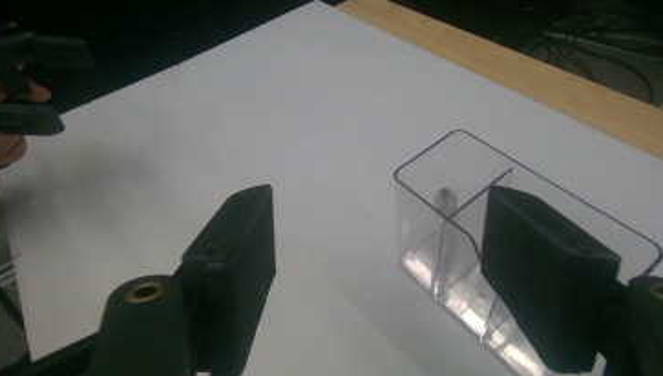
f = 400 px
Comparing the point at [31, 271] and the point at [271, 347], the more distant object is the point at [31, 271].
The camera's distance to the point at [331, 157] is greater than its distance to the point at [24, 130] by 11.0 cm.
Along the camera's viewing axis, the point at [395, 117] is 43.1 cm out.
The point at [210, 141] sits 44.5 cm from the camera.
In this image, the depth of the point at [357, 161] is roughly 39.5 cm.
